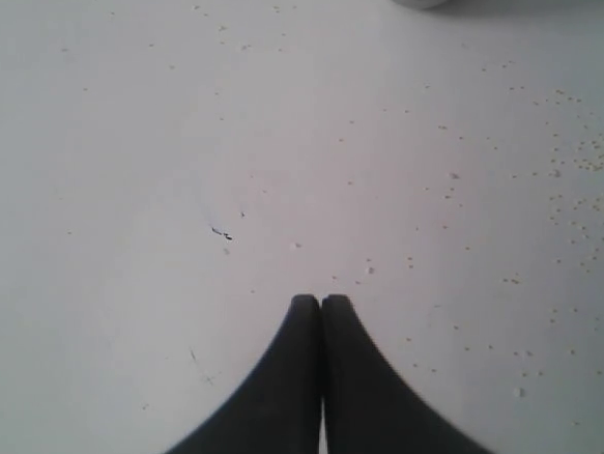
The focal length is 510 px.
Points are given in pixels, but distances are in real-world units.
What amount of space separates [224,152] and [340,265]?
103 mm

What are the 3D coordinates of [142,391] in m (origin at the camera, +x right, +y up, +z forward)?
(-0.087, -0.089, 0.287)

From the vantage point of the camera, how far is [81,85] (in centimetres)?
34.5

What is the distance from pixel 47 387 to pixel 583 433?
285mm

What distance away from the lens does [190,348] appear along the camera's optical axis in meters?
0.291

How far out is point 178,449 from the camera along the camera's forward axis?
6.5 centimetres

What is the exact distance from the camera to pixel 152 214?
12.41 inches

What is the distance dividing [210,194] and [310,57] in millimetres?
114

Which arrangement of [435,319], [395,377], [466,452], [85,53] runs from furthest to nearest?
[85,53]
[435,319]
[395,377]
[466,452]

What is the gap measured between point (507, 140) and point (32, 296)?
0.298 metres

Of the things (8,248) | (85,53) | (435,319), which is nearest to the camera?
(435,319)

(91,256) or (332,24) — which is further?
(332,24)

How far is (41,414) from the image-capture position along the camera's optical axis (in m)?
0.288

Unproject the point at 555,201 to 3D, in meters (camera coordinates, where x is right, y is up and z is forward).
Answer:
(0.148, 0.015, 0.297)

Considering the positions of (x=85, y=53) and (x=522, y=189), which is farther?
(x=85, y=53)

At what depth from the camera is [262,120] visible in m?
0.327

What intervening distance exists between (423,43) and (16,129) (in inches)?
10.82

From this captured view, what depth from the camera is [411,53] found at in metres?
0.332

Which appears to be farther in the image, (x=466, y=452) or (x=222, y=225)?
(x=222, y=225)

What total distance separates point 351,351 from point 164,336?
22.5 centimetres

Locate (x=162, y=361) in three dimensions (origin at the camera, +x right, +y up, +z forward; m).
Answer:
(-0.077, -0.074, 0.291)

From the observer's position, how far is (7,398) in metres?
0.292

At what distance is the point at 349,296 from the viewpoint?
292mm
